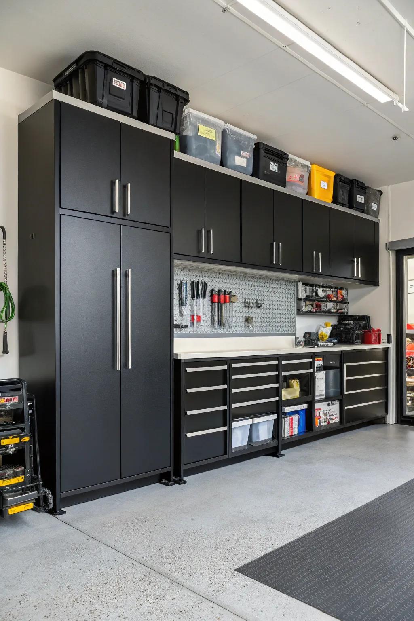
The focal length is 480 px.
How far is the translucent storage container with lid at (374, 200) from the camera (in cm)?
583.6
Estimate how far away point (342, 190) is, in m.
5.39
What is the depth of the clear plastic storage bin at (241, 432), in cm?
386.8
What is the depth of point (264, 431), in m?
4.05
